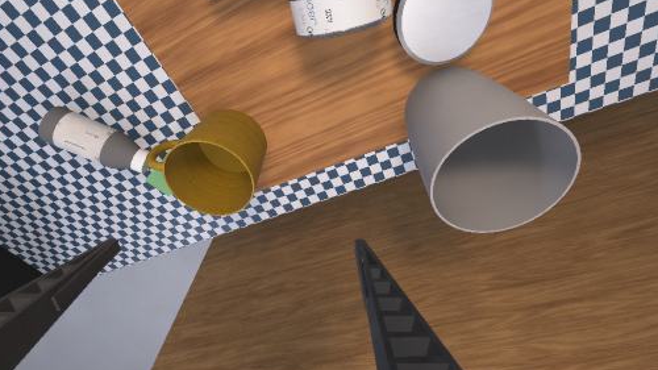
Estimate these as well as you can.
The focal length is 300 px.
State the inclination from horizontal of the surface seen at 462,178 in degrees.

Approximately 88 deg

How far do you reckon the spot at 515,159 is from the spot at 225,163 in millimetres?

Approximately 337 mm

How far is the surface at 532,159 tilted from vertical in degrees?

Approximately 1 deg

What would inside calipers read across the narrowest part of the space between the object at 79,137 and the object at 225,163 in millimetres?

Approximately 32 mm

